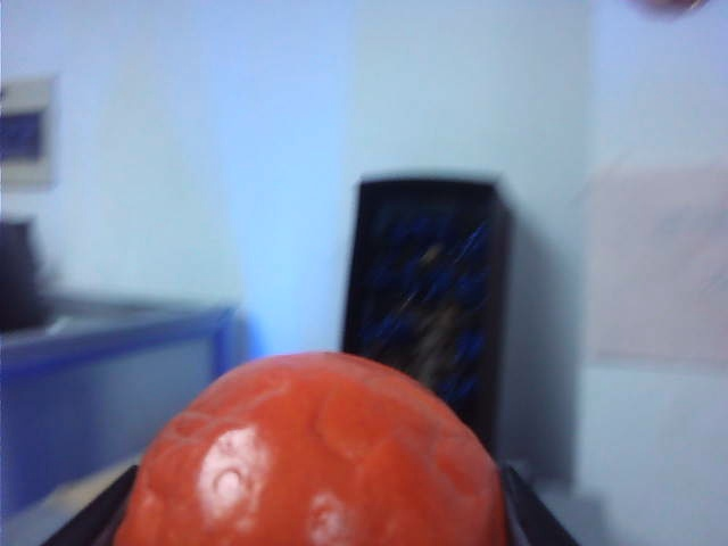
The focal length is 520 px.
Question: Say the depth of the surface at (623,418). Answer in inches.
Answer: 21.8 inches.

Question: is the surface at (296,377) more distant from the lens than the surface at (152,60)
Answer: No.

Question: Could you figure out which of the surface at (579,377) and the surface at (213,300) is farther away?
Answer: The surface at (213,300).

Question: Quick one: depth of the surface at (189,132)? Answer in inches.
Answer: 39.7 inches.

